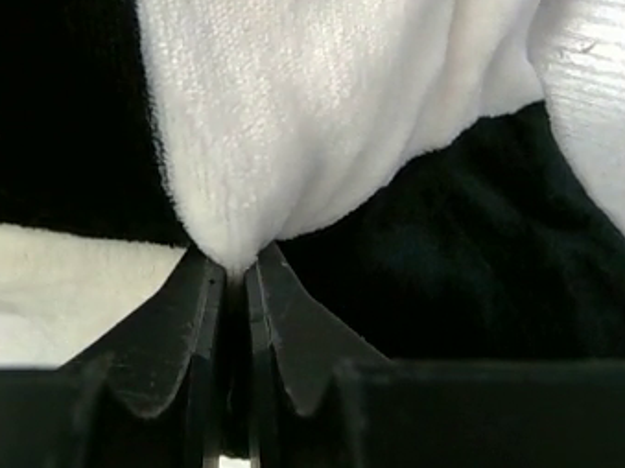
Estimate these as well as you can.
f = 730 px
Could you estimate how far the point at (393, 196) is from the camera?
[a] 196 mm
[b] 123 mm
[a] 196 mm

Could you estimate how far the point at (472, 216) is from the camera?
[a] 70 mm
[b] 198 mm
[c] 118 mm
[d] 333 mm
[b] 198 mm

Could you estimate how far the point at (255, 37) is from the camera?
[a] 129 mm
[b] 76 mm
[a] 129 mm

Could you estimate how far the point at (456, 218) is from the camera?
[a] 105 mm
[b] 198 mm
[c] 374 mm
[d] 705 mm
[b] 198 mm

